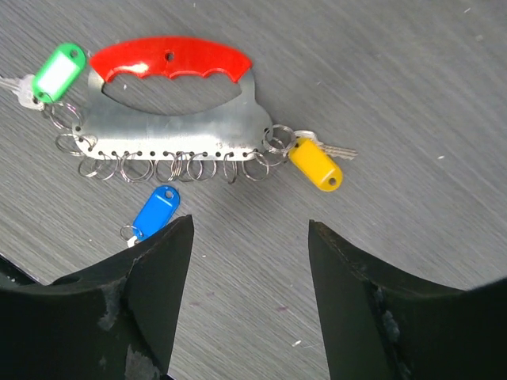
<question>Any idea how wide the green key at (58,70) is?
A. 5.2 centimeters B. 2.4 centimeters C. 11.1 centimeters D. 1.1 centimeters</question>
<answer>B</answer>
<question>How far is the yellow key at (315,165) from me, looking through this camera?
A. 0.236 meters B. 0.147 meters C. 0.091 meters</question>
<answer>A</answer>
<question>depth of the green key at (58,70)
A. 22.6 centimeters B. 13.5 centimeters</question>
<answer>A</answer>
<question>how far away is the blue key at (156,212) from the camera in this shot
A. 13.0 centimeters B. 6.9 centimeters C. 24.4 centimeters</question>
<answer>C</answer>
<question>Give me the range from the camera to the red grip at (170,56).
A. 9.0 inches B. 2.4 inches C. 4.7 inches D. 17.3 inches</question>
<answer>A</answer>
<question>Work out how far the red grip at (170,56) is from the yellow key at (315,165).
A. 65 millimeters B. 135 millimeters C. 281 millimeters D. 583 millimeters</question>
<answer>B</answer>
